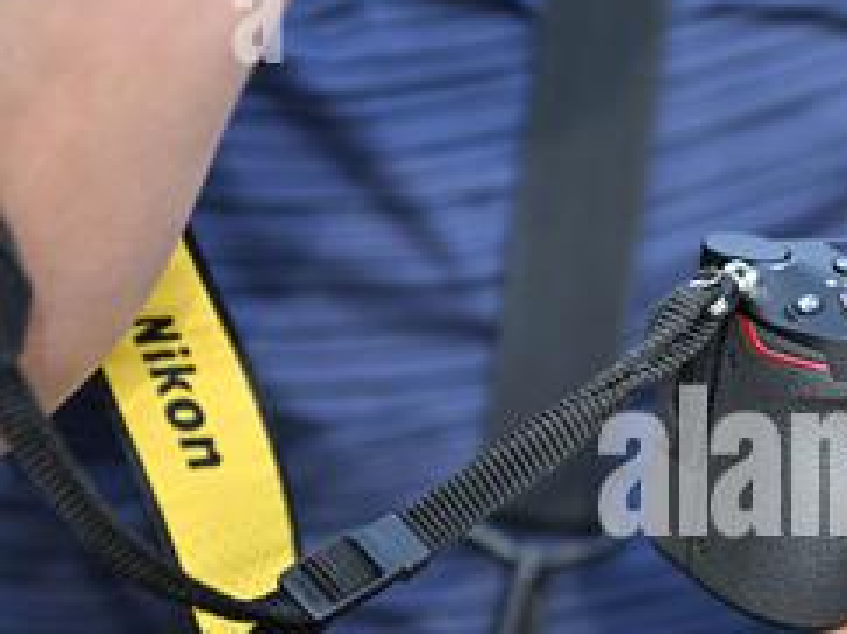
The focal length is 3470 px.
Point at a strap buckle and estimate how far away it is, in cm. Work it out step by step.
Position in the image: (355, 569)
Edges: (292, 597), (418, 537)
Size in pixels = sqrt((418 - 292)^2 + (597 - 537)^2) = 140 px
True size: about 3.3 cm
Depth = focal length * true size / size in pixels = 3470 * 3.3 / 140 = 81.8 cm
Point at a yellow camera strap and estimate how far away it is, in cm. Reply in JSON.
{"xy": [215, 506], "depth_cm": 89.9}
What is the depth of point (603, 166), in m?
0.947
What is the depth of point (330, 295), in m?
0.940
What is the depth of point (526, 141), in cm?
94.6
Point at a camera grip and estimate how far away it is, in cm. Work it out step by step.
Position in the image: (778, 478)
Edges: (757, 324), (799, 628)
Size in pixels = sqrt((799 - 757)^2 + (628 - 324)^2) = 307 px
True size: about 7.7 cm
Depth = focal length * true size / size in pixels = 3470 * 7.7 / 307 = 87.0 cm
